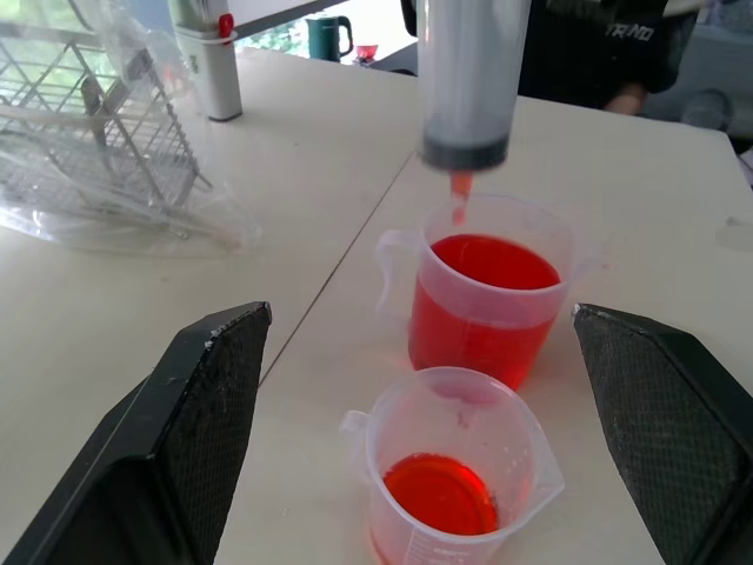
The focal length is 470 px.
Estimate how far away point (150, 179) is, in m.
0.356
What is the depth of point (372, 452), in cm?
18.7
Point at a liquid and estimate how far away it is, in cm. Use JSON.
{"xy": [435, 487], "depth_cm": 23.9}
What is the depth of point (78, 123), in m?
0.299
